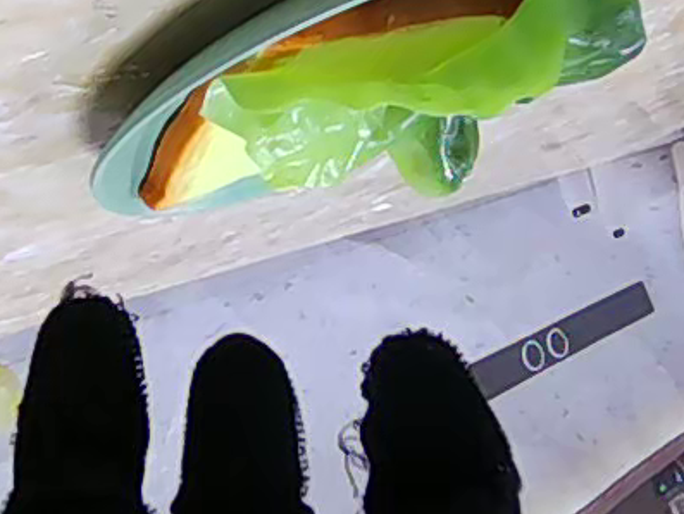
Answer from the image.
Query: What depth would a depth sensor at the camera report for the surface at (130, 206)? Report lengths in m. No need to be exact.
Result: Approx. 0.33m
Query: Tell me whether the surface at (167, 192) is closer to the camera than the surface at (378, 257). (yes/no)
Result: Yes
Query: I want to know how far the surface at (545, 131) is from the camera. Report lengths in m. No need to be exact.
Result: Approx. 0.68m
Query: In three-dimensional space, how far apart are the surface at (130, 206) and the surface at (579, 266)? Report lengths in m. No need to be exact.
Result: Approx. 0.74m
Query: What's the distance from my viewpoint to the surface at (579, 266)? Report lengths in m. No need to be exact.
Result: Approx. 1.00m
